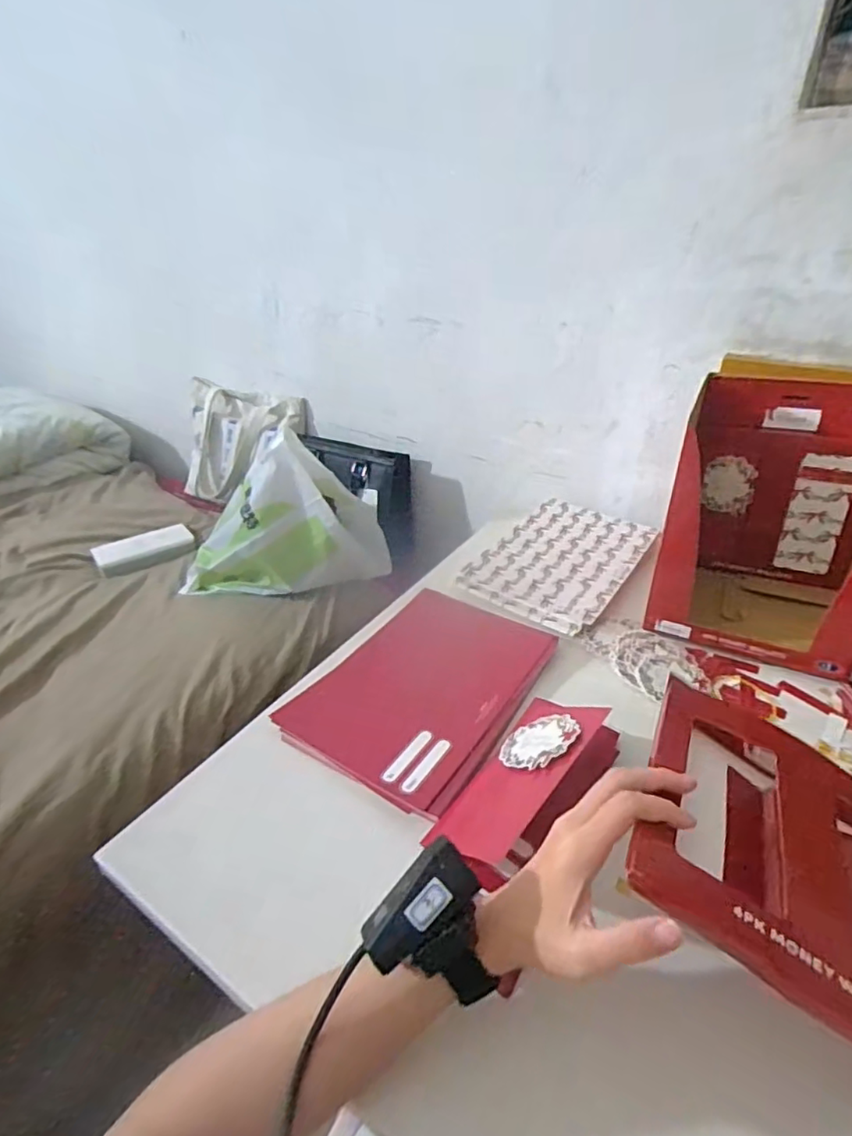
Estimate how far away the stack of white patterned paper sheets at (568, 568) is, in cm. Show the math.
Edge pixels: (466, 563), (593, 626)
Real span ≈ 18.9 cm
Span in the image = sqrt((593 - 466)^2 + (626 - 563)^2) = 142 px
Focal length ≈ 580 px
Depth = focal length * real span / span in the image = 580 * 18.9 / 142 = 77.2 cm
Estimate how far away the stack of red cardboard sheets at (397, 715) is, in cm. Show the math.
Edge pixels: (463, 601), (351, 778)
Real span ≈ 21.1 cm
Span in the image = sqrt((463 - 351)^2 + (778 - 601)^2) = 209 px
Depth = focal length * real span / span in the image = 580 * 21.1 / 209 = 58.6 cm
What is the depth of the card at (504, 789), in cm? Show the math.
Edge pixels: (591, 707), (469, 860)
Real span ≈ 16.0 cm
Span in the image = sqrt((591 - 469)^2 + (860 - 707)^2) = 196 px
Depth = focal length * real span / span in the image = 580 * 16.0 / 196 = 47.3 cm
